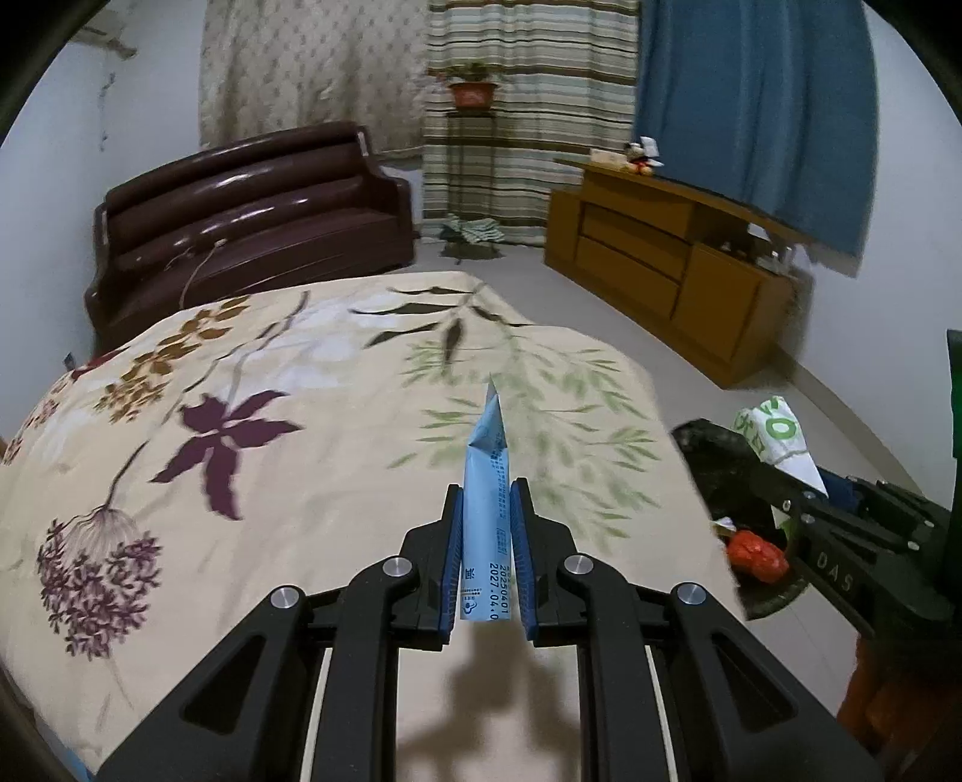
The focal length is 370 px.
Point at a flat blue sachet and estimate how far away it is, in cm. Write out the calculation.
Position in the image: (486, 482)
Opposite edges: (463, 502), (510, 503)
Size in the image = sqrt((510 - 463)^2 + (503 - 502)^2) = 47 px
Real size ≈ 1.5 cm
Depth = focal length * real size / size in the image = 370 * 1.5 / 47 = 11.8 cm
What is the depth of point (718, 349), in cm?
123.2
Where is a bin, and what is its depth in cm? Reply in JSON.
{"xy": [722, 482], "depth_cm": 39.4}
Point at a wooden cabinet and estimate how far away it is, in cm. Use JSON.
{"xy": [674, 259], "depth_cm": 128.4}
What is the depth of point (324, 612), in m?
0.067
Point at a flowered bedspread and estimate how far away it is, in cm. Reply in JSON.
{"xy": [301, 421], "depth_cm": 23.9}
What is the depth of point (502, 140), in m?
1.945
